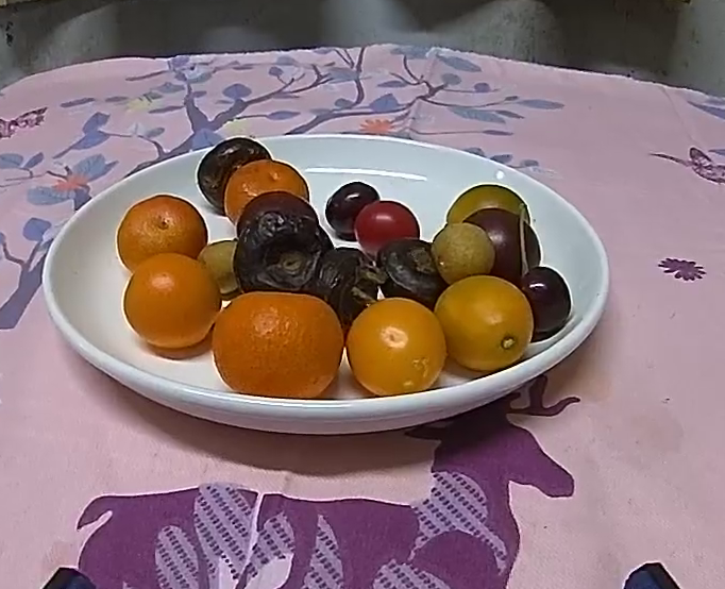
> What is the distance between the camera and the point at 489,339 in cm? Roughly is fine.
Roughly 23 cm.
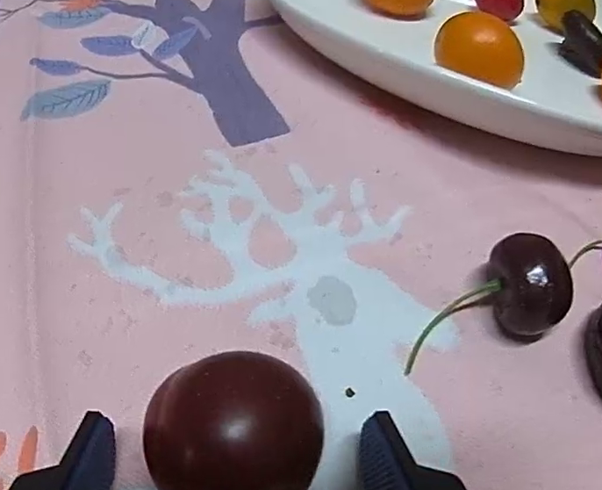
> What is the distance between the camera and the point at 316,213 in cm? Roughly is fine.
Roughly 18 cm.
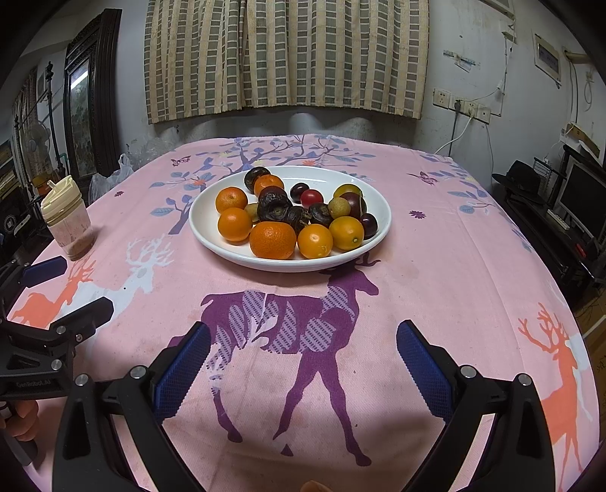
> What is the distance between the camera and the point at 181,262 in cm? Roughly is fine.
Roughly 24 cm.
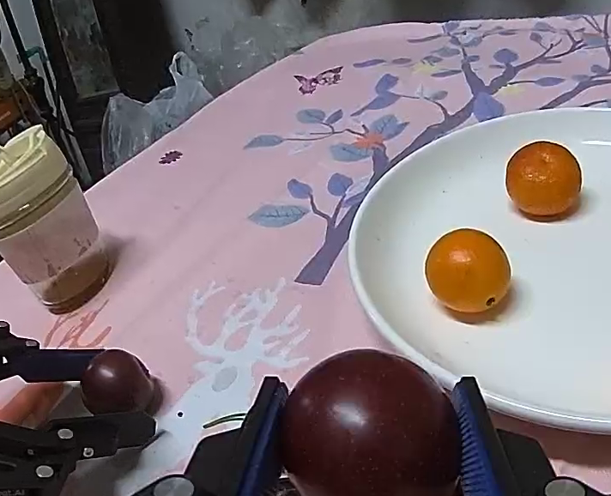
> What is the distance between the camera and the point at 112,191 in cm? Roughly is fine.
Roughly 51 cm.
